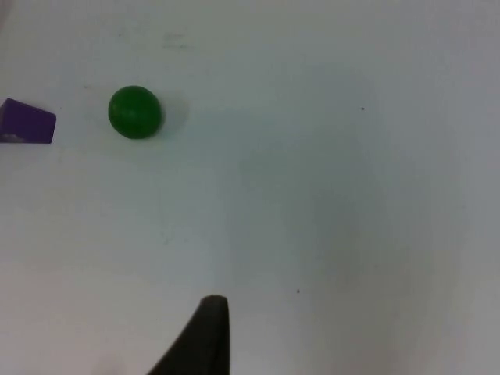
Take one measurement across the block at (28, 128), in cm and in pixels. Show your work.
Real size: about 3.3 cm
Edges: (28, 105), (28, 143)
Size in pixels = 143 - 105 = 38 px
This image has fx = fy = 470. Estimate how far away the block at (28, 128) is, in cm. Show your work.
Depth = focal length * real size / size in pixels = 470 * 3.3 / 38 = 40.8 cm
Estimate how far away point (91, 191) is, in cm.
40.8
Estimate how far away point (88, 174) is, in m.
0.414
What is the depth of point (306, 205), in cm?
39.0
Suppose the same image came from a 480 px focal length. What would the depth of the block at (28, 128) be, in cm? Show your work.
Depth = focal length * real size / size in pixels = 480 * 3.3 / 38 = 41.7 cm
